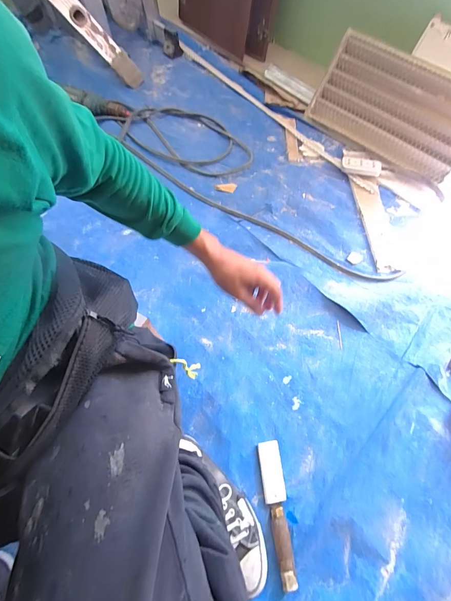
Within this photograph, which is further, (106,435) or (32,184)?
(106,435)

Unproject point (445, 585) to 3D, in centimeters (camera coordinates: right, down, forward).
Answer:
(40.0, 50.8, 56.0)

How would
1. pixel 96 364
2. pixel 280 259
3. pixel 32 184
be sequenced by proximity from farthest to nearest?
1. pixel 280 259
2. pixel 96 364
3. pixel 32 184

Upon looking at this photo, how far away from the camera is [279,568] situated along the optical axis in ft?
1.880

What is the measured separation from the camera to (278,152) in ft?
3.203

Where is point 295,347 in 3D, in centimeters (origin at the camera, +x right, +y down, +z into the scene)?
(17.4, 10.8, 74.2)

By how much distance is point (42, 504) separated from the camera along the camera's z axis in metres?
0.284

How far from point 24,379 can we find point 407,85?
3.599ft

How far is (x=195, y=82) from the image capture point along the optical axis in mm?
1107

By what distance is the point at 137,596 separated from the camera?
226 millimetres

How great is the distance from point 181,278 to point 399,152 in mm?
750

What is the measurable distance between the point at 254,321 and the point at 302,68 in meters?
0.994

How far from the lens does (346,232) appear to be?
843 millimetres

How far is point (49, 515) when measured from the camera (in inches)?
10.73

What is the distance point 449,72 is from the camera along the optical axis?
74.5 centimetres

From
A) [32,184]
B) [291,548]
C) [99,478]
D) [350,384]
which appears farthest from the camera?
[350,384]

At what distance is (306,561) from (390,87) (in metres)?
1.170

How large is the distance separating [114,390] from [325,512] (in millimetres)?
501

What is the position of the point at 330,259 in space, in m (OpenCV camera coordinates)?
(0.291, -0.115, 0.820)

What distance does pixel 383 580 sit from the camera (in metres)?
0.569

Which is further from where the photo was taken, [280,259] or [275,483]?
[280,259]

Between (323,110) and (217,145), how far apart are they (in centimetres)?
36.4

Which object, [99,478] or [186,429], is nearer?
[99,478]
